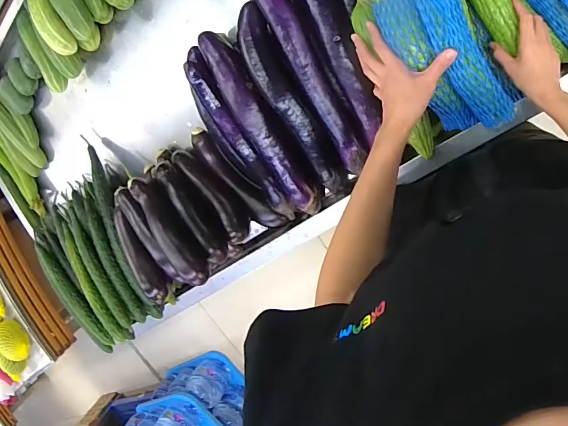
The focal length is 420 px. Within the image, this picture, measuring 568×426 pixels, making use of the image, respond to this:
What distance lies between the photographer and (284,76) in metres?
0.611

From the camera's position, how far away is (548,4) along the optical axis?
0.459 m

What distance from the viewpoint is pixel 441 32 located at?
454mm

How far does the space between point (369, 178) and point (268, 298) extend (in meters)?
1.398

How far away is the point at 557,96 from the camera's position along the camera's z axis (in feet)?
1.394

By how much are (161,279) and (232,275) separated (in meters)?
0.179

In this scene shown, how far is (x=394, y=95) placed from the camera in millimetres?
501

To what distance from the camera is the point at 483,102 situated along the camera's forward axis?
48.8 centimetres

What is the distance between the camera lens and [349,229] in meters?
0.469

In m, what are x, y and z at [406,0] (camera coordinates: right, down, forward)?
(0.142, -0.270, 0.464)

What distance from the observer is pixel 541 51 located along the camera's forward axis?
1.417 ft

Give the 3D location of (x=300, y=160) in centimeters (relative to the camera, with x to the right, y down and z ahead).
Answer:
(2.7, -8.4, 67.3)

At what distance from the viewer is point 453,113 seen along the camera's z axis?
1.746 feet

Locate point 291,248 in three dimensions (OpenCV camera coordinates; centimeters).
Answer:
(1.3, 6.5, 78.1)
